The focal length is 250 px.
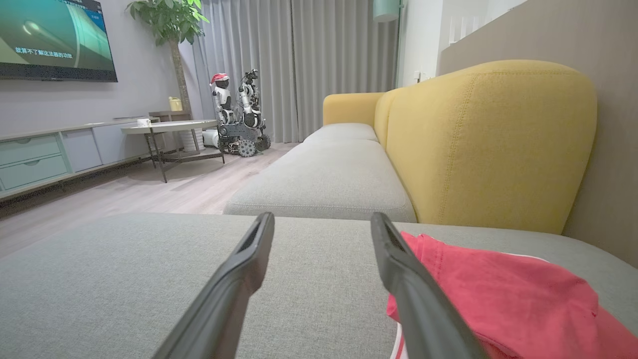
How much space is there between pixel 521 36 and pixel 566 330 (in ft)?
3.150

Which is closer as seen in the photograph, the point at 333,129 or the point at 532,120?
the point at 532,120

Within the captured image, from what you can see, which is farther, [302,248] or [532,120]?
[532,120]

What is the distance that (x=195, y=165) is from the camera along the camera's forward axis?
2596 millimetres

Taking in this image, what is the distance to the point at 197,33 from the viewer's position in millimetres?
2876

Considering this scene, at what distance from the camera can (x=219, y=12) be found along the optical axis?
3383 millimetres

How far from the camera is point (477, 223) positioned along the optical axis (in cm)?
56.5

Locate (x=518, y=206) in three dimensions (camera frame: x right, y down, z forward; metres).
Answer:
(0.443, 0.015, 0.536)

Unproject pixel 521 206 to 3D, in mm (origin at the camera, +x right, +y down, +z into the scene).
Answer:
(448, 15, 536)

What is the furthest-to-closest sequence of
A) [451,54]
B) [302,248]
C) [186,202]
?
[186,202] > [451,54] > [302,248]

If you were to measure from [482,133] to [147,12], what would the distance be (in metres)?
3.615

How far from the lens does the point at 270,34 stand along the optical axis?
3.408 m

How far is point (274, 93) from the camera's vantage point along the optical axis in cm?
367.2

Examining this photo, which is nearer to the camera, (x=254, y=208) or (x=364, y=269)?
(x=364, y=269)

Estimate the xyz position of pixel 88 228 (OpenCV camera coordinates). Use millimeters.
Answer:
(-496, 61, 513)

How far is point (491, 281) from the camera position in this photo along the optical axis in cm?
20.6

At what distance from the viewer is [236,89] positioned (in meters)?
3.711

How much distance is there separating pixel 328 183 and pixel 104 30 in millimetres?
2961

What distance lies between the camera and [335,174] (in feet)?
2.731

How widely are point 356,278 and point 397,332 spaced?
86 mm

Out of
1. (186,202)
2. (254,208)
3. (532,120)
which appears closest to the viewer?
(532,120)

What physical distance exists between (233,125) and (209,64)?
1373 millimetres

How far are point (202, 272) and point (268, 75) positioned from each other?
3832 mm
